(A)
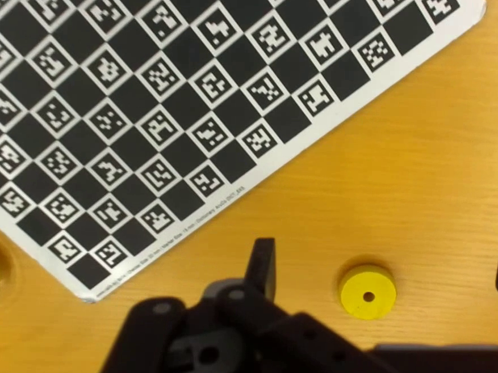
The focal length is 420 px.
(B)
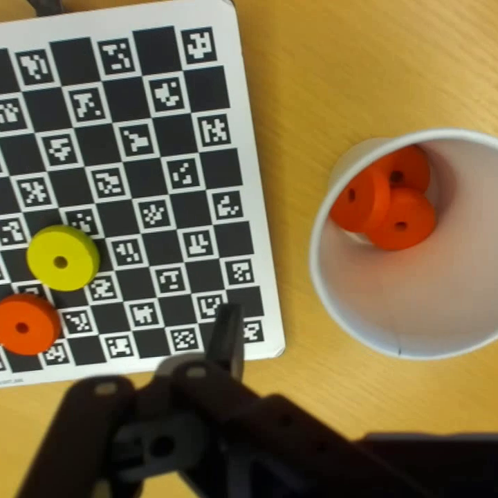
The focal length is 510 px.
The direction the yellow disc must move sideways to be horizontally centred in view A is left.
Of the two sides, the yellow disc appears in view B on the left.
